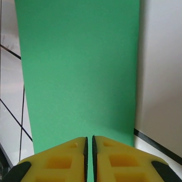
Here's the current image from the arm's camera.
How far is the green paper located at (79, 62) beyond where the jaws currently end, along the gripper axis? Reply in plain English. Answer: In the gripper's forward direction, the gap from the tips to the green paper located at (79, 62) measures 43 millimetres.
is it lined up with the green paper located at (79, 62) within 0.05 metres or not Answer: yes
